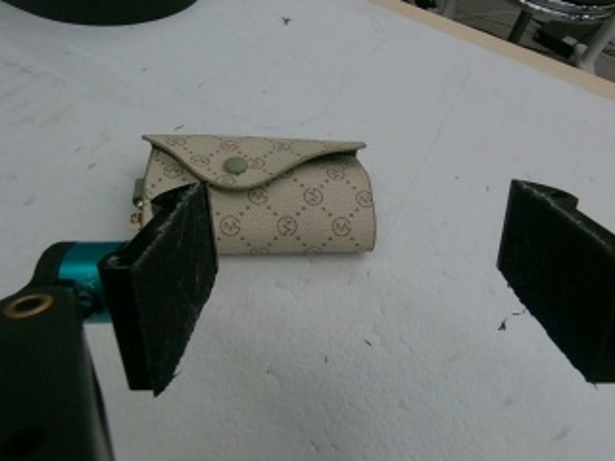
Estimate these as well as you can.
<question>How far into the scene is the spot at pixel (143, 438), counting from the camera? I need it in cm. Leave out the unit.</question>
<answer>14.4</answer>
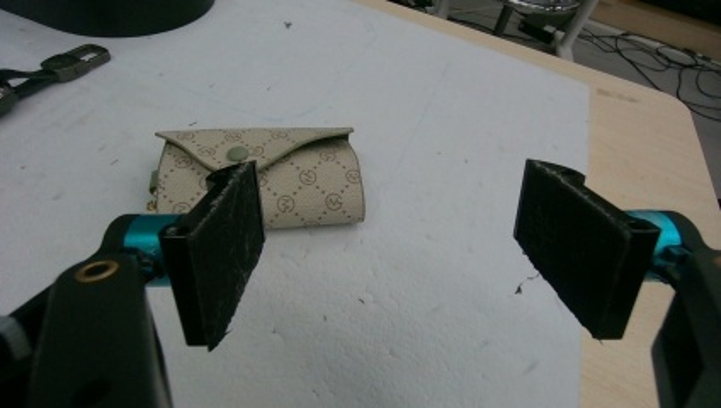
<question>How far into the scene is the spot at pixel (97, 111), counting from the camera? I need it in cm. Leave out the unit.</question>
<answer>23.4</answer>
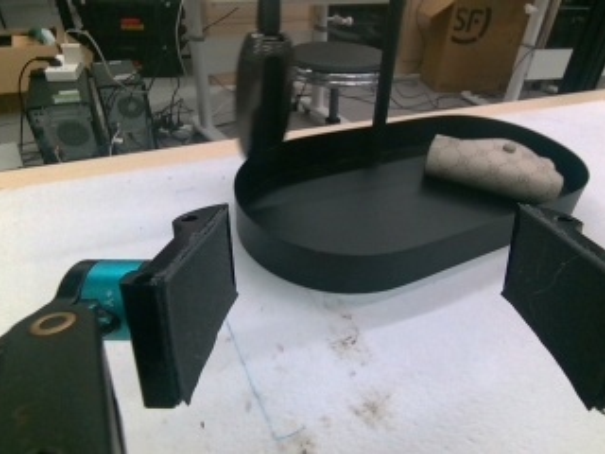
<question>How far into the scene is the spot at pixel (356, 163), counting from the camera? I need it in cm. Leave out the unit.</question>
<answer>36.7</answer>
